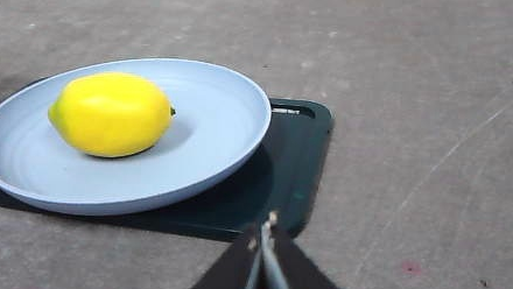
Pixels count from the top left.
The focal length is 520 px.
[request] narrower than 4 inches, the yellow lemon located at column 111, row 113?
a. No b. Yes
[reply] b.
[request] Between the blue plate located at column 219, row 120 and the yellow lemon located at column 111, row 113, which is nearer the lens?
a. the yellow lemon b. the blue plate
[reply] a.
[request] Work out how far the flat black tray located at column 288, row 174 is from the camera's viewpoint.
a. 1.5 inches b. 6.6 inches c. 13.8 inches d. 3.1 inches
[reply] c.
